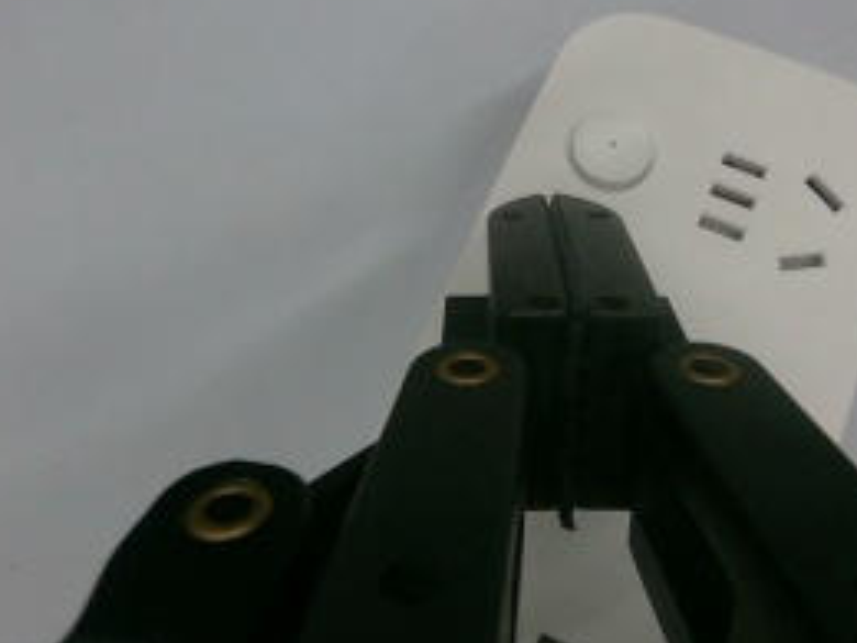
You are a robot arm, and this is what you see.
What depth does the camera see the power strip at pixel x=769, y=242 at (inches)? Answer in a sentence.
Along the camera's viewing axis, the power strip at pixel x=769, y=242 is 4.8in out.
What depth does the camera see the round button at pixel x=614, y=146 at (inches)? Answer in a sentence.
Along the camera's viewing axis, the round button at pixel x=614, y=146 is 5.0in out.
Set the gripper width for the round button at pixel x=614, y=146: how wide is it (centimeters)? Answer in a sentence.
The estimated width of the round button at pixel x=614, y=146 is 1.4cm.
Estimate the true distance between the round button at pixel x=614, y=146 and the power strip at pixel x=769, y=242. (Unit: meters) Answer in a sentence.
The straight-line distance between the round button at pixel x=614, y=146 and the power strip at pixel x=769, y=242 is 0.031m.
